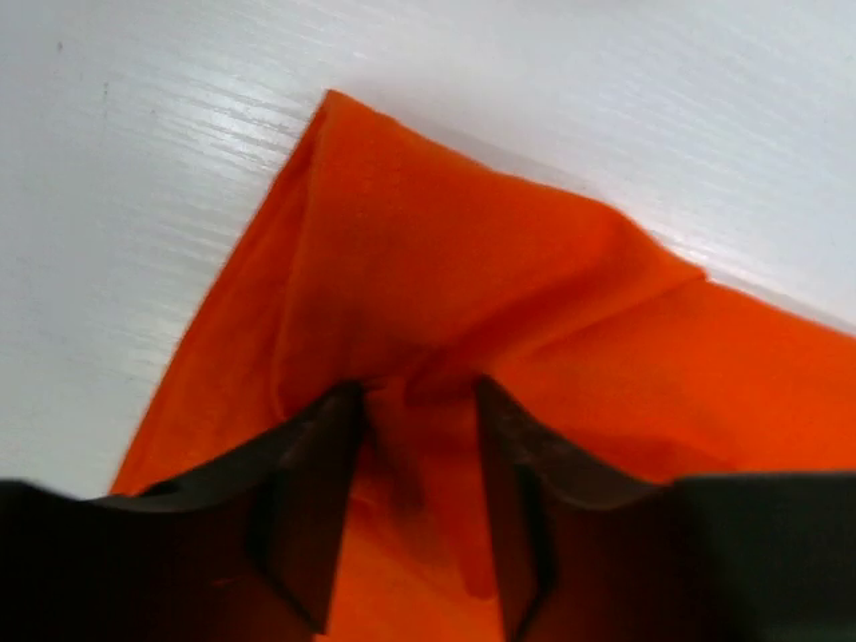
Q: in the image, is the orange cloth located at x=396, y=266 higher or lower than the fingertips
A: Higher
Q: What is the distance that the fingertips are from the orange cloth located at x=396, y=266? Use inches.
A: About 1.4 inches
